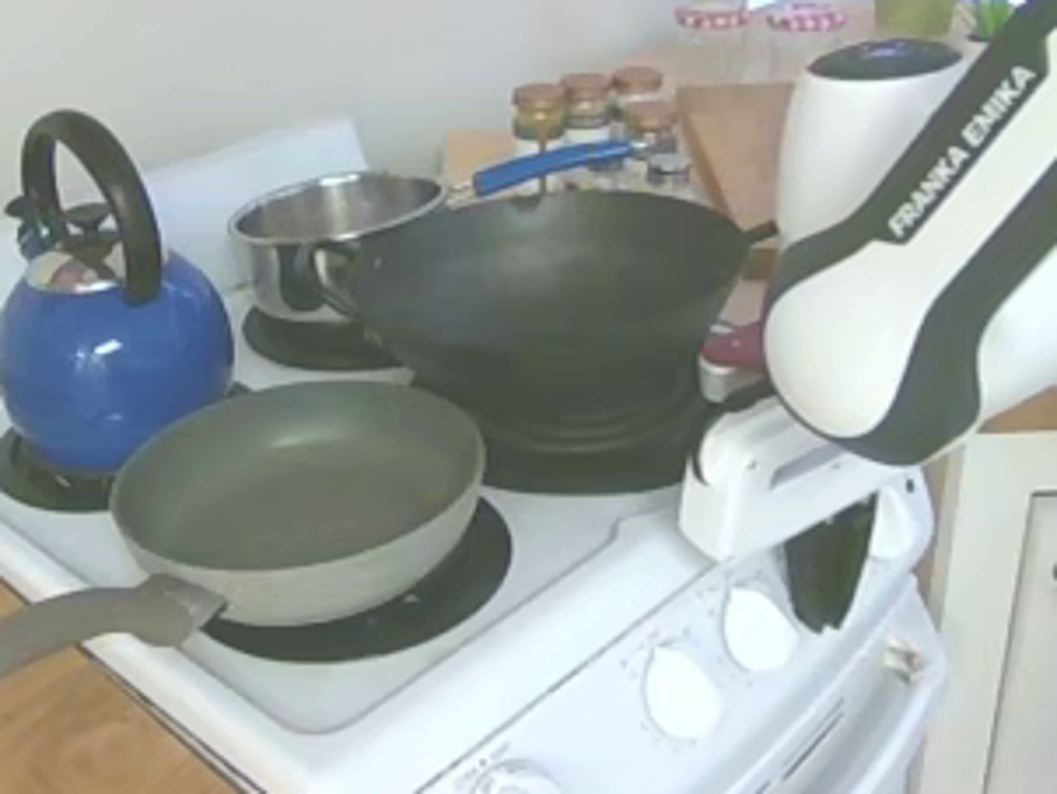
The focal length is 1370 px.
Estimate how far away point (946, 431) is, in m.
0.528
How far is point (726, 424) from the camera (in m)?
0.678
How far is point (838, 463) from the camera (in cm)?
71.4
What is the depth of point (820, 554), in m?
0.751
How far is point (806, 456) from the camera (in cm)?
70.1
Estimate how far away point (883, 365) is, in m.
0.524
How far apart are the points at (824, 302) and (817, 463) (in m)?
0.196
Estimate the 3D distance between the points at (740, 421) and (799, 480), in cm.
5.3
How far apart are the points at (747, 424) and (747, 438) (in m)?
0.010
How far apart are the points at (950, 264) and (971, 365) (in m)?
0.047
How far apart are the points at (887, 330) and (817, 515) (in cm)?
23.5
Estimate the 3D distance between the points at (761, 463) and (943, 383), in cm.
17.5
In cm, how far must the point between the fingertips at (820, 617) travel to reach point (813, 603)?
2.4
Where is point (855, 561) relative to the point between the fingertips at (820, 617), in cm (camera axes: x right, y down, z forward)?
1.1, -3.8, -2.6
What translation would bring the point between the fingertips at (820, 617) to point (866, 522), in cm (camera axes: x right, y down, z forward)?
1.3, -6.2, -3.5
